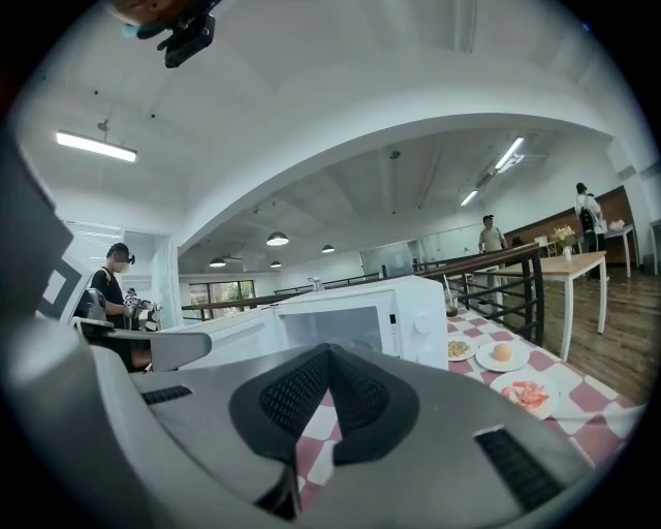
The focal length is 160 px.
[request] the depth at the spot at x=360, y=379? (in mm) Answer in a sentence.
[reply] From the lens, the spot at x=360, y=379 is about 71 millimeters away.
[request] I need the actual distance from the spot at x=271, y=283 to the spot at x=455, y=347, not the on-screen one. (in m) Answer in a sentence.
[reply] distance from the spot at x=271, y=283 to the spot at x=455, y=347 is roughly 5.613 meters
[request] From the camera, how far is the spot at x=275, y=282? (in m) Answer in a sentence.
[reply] The camera is separated from the spot at x=275, y=282 by 5.386 meters.
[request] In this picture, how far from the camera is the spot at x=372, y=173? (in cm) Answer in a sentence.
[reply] The range from the camera to the spot at x=372, y=173 is 290.1 centimeters.
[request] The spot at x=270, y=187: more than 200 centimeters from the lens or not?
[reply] No.
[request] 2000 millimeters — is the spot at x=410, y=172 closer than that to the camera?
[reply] No.
